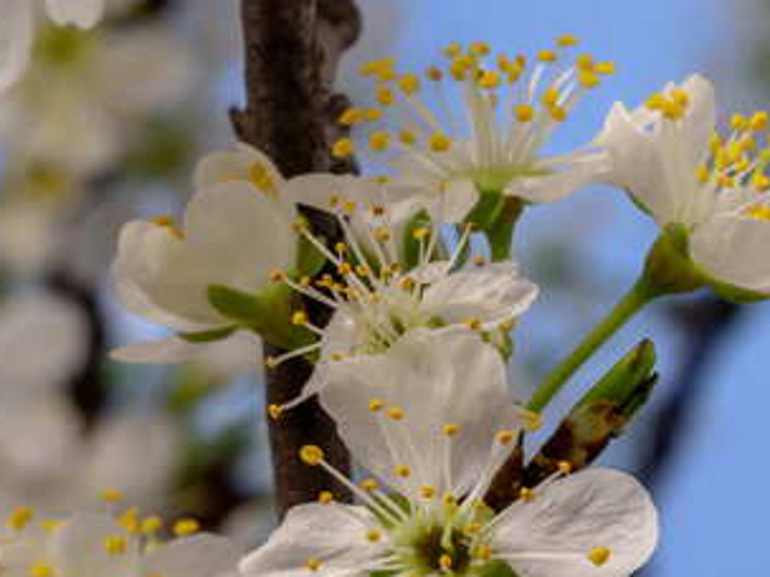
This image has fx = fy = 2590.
How wide is the white flower petal at (426, 408) from the gripper's point of view? I need it in centimeters. A rough figure will do. Answer: Looks like 1 centimeter.
Roughly how far is the blossom facing camera at (434, 550) from the white flower petal at (426, 408) in the actual scene? I need it in centimeters. A rough figure will do. Answer: Roughly 1 centimeter in a straight line.
What's the end-to-end length of the green stem at (593, 342)? I need it in centimeters. A rough figure will do. Answer: Best guess, 1 centimeter.
